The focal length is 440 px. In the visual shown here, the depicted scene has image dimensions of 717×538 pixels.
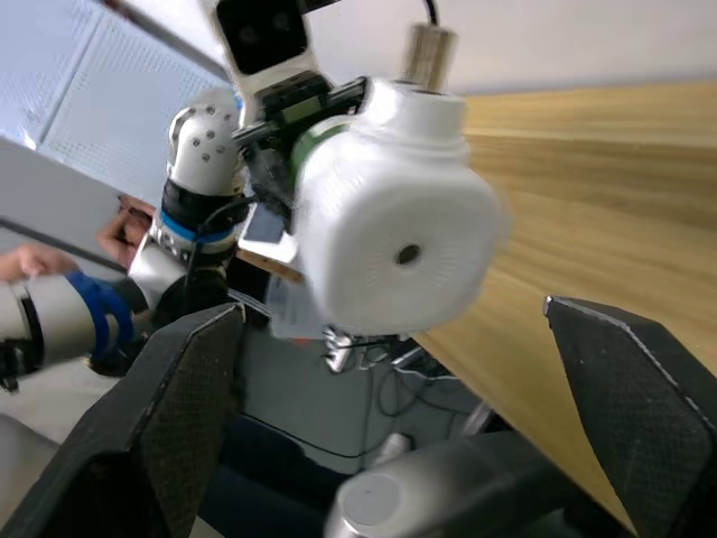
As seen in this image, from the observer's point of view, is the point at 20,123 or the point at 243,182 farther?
the point at 20,123

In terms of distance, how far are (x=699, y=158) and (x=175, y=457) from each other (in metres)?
0.377

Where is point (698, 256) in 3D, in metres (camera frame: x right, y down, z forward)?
(0.221, -0.008, 0.280)

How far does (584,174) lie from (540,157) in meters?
0.057

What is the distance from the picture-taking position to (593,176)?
36.8 cm

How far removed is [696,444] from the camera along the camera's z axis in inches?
2.31

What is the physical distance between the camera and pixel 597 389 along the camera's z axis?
8.1cm

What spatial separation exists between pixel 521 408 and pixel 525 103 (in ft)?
1.067

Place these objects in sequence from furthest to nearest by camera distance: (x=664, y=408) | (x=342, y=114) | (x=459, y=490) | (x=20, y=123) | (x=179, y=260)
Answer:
(x=20, y=123)
(x=459, y=490)
(x=179, y=260)
(x=342, y=114)
(x=664, y=408)

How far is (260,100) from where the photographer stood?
0.741ft

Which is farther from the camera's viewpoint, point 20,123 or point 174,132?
point 20,123

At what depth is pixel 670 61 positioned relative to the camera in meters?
0.334

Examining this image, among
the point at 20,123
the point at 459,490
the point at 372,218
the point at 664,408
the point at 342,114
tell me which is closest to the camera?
the point at 664,408

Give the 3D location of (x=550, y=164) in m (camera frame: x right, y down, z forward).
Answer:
(0.180, -0.097, 0.409)

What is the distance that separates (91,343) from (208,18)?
0.788ft

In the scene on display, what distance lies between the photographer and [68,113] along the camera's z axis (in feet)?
4.153

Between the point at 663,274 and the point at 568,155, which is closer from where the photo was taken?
the point at 663,274

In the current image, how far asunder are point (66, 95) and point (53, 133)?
0.121 meters

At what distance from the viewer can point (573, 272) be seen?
1.124ft

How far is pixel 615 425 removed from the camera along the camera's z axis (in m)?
0.075

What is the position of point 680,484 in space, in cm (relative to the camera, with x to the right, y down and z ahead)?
(4.6, 3.1, 6.2)

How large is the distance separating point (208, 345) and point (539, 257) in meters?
0.347

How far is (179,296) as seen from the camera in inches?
13.86
